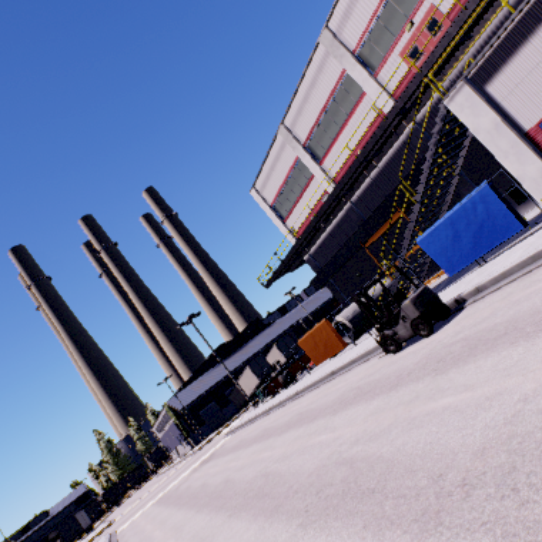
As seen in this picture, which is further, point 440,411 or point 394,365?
point 394,365

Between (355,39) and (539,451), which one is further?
(355,39)

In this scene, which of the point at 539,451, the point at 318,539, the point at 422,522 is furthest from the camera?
the point at 318,539

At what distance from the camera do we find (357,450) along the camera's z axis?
824 cm

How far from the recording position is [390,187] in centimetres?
2805

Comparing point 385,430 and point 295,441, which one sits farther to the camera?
point 295,441

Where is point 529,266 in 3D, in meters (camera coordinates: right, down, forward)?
(6.37, -0.14, 10.90)

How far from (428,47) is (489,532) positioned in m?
23.2

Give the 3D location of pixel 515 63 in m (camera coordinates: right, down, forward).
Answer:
(6.74, -5.71, 12.07)

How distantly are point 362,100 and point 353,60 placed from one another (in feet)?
7.50

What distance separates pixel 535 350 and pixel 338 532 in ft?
11.7

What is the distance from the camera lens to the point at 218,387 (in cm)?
7404

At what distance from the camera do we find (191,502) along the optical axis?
60.7 feet

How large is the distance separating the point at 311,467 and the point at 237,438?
22.2 m

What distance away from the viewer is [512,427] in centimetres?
479

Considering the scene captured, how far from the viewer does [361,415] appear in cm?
1033

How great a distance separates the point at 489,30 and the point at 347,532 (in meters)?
21.3

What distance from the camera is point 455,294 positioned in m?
14.2

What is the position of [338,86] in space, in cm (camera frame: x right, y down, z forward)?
(417, -1121, 2714)

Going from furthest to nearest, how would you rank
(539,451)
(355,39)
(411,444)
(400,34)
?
1. (355,39)
2. (400,34)
3. (411,444)
4. (539,451)

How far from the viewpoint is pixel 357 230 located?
30.3 metres

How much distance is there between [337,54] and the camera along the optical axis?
25850 millimetres

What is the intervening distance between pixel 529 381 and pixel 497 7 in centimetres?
1914
